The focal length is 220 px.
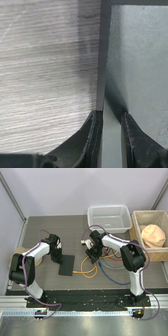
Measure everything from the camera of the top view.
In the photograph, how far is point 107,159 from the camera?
0.176 m

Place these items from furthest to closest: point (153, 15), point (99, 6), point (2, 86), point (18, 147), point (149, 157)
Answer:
point (18, 147) → point (2, 86) → point (99, 6) → point (153, 15) → point (149, 157)

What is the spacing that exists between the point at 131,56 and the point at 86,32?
33 mm

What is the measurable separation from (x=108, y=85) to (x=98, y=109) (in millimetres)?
33

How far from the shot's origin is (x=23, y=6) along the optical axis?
12.2cm

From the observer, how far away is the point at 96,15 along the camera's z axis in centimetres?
12.8

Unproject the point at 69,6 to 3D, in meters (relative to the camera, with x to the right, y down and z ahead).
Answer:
(-0.007, -0.042, 0.124)

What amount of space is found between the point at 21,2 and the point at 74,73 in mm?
53

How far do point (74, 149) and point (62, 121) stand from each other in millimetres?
96

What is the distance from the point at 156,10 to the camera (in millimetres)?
102

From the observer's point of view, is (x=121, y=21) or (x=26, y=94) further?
(x=26, y=94)

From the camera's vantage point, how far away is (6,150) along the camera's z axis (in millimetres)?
193

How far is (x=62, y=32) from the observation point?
0.133m

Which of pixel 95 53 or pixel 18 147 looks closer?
pixel 95 53

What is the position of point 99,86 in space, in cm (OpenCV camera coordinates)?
(1.1, 0.2, 14.5)

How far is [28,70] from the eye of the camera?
5.78 inches

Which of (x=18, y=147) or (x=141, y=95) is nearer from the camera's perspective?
(x=141, y=95)

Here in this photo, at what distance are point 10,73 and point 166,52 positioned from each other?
0.312 ft

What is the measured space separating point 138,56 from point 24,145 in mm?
125

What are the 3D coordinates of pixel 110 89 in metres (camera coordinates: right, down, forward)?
(0.016, 0.003, 0.131)

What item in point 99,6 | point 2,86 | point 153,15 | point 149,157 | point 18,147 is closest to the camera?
point 149,157

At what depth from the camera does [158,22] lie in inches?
4.17

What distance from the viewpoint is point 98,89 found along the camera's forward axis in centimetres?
15.1
